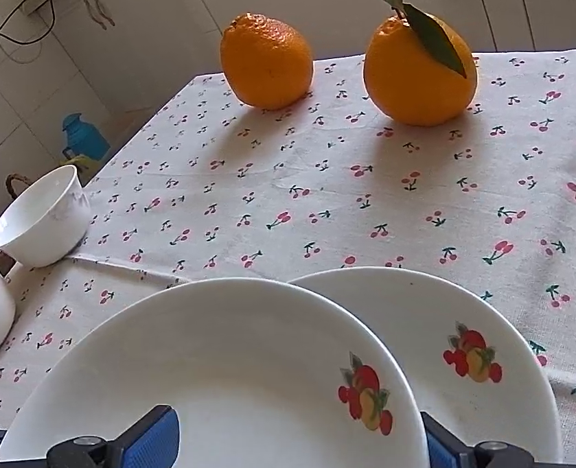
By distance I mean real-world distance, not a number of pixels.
measured distance the spot at pixel <482, 306> to the spot at pixel <131, 80> - 72 inches.
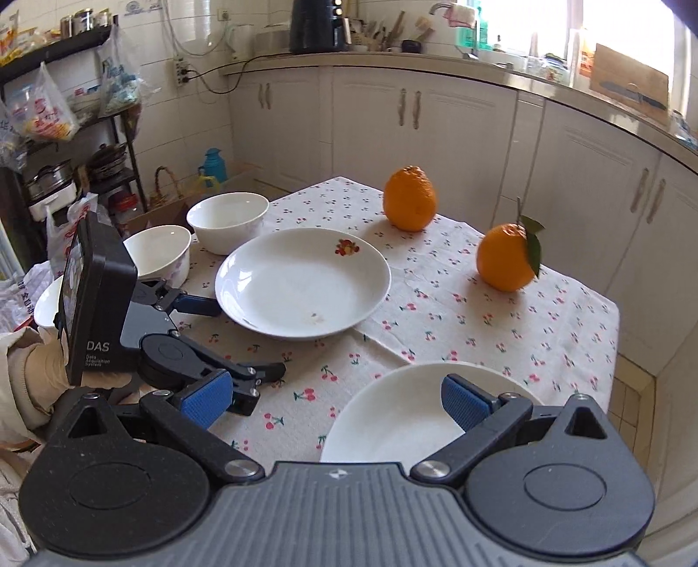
measured distance the spot at pixel <107, 156> to the spot at pixel <202, 291> - 53 inches.
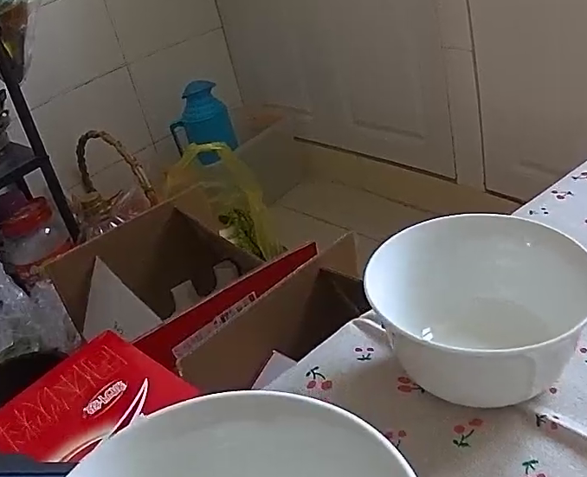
measured distance the spot at pixel <100, 222> to the spot at pixel <441, 316> - 40 inches.
